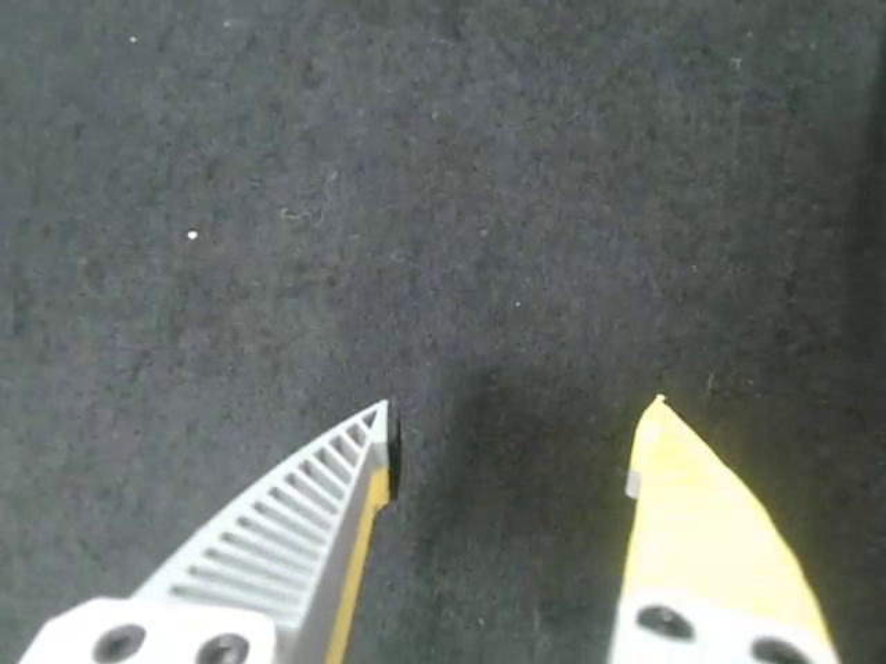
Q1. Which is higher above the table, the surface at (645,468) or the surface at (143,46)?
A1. surface at (645,468)

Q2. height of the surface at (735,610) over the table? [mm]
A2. 69

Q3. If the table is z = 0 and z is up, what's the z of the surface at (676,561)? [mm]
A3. 61

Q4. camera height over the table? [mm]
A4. 147

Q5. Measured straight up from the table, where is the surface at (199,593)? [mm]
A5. 68

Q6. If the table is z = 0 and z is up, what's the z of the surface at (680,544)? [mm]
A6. 57

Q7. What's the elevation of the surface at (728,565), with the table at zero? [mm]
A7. 61

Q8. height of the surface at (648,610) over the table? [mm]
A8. 69

